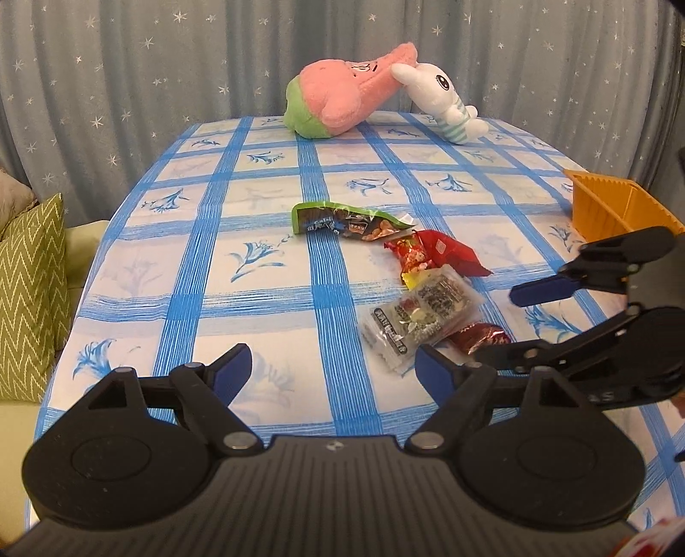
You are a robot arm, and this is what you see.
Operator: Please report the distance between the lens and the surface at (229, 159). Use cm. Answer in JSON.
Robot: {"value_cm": 43.0}
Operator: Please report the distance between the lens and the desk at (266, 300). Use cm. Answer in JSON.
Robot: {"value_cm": 23.4}
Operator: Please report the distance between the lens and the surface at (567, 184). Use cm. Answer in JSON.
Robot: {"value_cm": 41.5}
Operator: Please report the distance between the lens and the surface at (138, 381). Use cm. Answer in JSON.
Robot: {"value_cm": 7.8}
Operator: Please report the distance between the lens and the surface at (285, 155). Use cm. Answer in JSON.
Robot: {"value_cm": 43.4}
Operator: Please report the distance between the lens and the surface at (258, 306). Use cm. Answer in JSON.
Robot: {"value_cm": 22.9}
